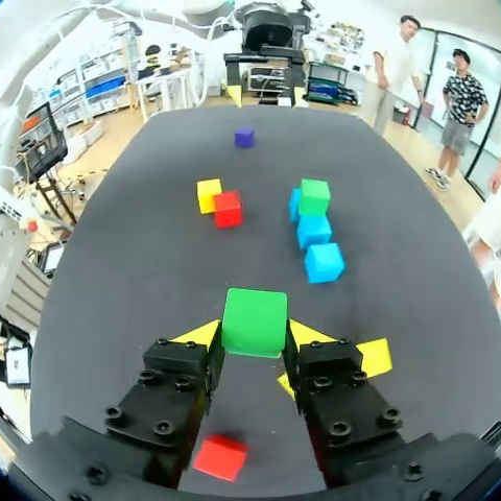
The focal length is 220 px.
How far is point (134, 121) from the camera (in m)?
2.428
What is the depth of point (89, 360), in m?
0.150
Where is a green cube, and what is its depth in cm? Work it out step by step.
Position in the image: (255, 318)
Edge pixels: (221, 320), (286, 326)
Apparent size = sqrt((286 - 221)^2 + (326 - 320)^2) = 65 px
Actual size: about 2.9 cm
Depth = focal length * actual size / apparent size = 220 * 2.9 / 65 = 9.8 cm
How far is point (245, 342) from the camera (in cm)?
8.8
